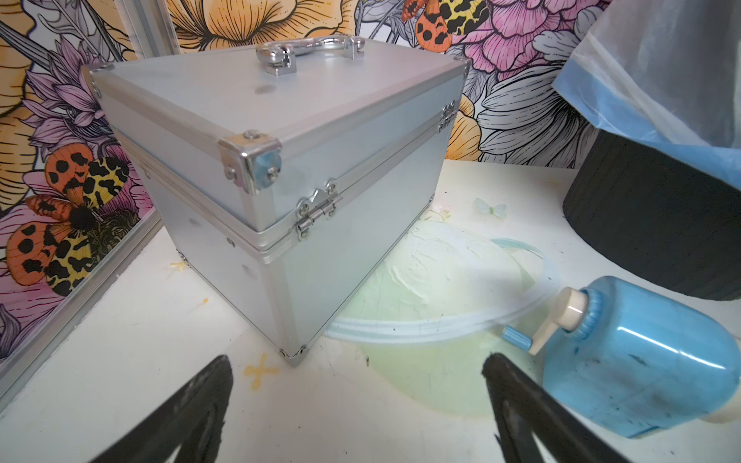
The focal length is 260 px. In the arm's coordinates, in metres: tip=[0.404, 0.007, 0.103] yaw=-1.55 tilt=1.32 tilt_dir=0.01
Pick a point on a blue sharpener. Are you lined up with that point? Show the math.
Blue sharpener: pixel (641, 360)
Spot straight below the gripper: (352, 441)
Error right in the picture ≈ 0.151 m
Error up in the picture ≈ 0.021 m
Picture right, in the arm's axes = (cos(yaw), sin(yaw)) = (cos(-1.55), sin(-1.55)) = (0.021, -1.000)
Picture up, in the arm's axes = (-sin(yaw), cos(yaw)) = (1.000, 0.021)
Move = error right * picture right + error up * picture up = 0.151 * (0.021, -1.000) + 0.021 * (1.000, 0.021) = (0.024, -0.151) m
New position = tip + move = (0.404, 0.007) + (0.024, -0.151) = (0.428, -0.144) m
Distance to move = sqrt(0.024^2 + (-0.151)^2) = 0.153 m
Lined up (within 0.02 m)? 0.153 >= 0.02, so no
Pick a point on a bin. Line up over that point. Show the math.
Bin: pixel (658, 224)
Spot straight below the gripper: (352, 441)
Error right in the picture ≈ 0.286 m
Error up in the picture ≈ 0.148 m
Picture right, in the arm's axes = (cos(yaw), sin(yaw)) = (cos(-1.55), sin(-1.55)) = (0.021, -1.000)
Picture up, in the arm's axes = (-sin(yaw), cos(yaw)) = (1.000, 0.021)
Move = error right * picture right + error up * picture up = 0.286 * (0.021, -1.000) + 0.148 * (1.000, 0.021) = (0.154, -0.283) m
New position = tip + move = (0.404, 0.007) + (0.154, -0.283) = (0.558, -0.276) m
Distance to move = sqrt(0.154^2 + (-0.283)^2) = 0.322 m
Lined up before the move (within 0.02 m)? 0.322 >= 0.02, so no
